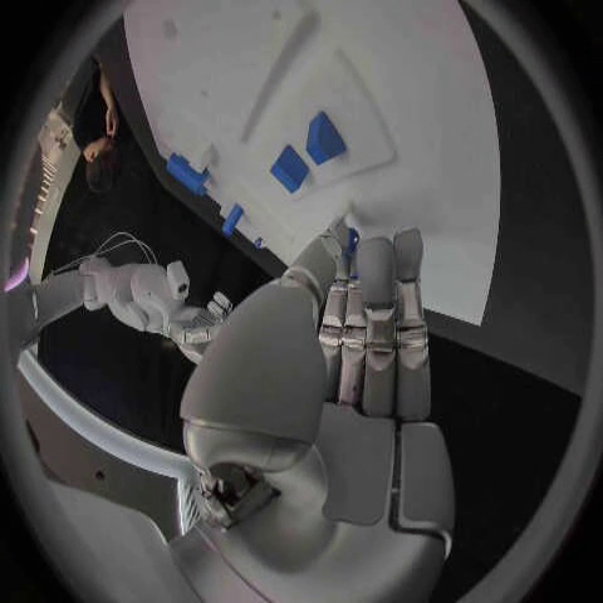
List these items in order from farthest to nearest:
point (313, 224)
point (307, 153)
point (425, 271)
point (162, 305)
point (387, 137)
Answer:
point (162, 305) → point (313, 224) → point (425, 271) → point (307, 153) → point (387, 137)

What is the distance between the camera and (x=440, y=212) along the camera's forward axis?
7.9 cm

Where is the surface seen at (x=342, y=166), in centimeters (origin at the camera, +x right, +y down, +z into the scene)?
(2.3, -6.5, 8.8)

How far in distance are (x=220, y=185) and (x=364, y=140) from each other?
0.749 feet

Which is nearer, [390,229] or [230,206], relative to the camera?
[390,229]

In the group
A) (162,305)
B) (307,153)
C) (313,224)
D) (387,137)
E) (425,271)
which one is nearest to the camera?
(387,137)

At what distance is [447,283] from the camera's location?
121 mm

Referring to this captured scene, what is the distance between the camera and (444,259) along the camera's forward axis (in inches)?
4.12

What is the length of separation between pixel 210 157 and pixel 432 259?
0.796 feet

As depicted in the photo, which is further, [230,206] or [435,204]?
[230,206]

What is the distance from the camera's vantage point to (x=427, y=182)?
7.0 cm

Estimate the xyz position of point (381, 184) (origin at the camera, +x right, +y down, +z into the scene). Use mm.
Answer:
(49, -60, 91)

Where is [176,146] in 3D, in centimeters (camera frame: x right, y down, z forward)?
(-16.2, -15.9, 14.6)

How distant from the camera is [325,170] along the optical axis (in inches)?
3.84

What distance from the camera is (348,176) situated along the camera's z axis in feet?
0.331

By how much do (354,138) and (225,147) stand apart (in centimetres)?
13.6

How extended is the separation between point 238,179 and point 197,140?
61mm

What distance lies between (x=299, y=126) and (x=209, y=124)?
0.105 metres

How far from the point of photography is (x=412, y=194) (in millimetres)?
83

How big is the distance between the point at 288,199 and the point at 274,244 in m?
0.154

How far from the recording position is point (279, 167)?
0.306ft

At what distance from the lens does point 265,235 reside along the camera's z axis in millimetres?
290
